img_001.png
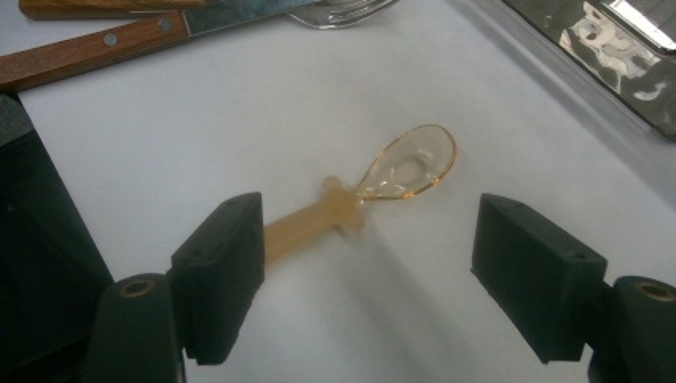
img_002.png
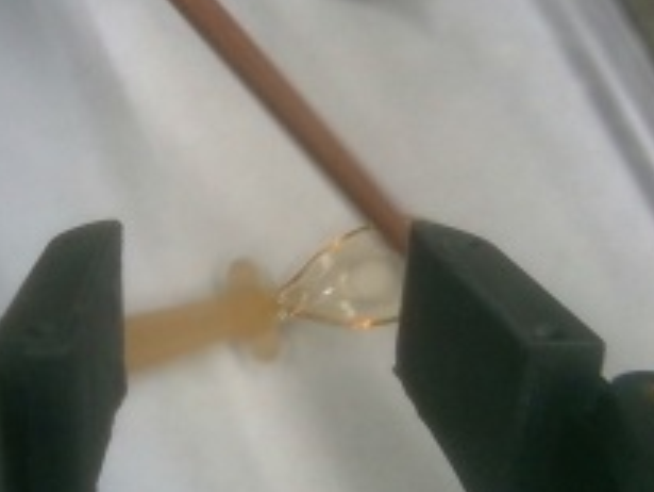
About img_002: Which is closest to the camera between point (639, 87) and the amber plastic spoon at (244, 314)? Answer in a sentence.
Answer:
It looks like the amber plastic spoon at (244, 314) is nearer.
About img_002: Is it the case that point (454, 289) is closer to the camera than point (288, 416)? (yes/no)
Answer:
Yes
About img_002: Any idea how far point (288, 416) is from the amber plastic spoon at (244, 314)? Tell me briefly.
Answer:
Just about 1.2 inches.
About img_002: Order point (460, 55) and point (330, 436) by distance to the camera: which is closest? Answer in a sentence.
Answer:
That would be point (330, 436).
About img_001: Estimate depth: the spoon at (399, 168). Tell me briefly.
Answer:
Estimated at 6.4 inches.
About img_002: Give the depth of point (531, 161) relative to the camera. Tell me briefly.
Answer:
8.6 inches or so.
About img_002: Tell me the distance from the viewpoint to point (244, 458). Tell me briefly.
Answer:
Maybe 7.2 inches.
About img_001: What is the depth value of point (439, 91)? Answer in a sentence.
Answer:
Point (439, 91) sits about 6.9 inches away.
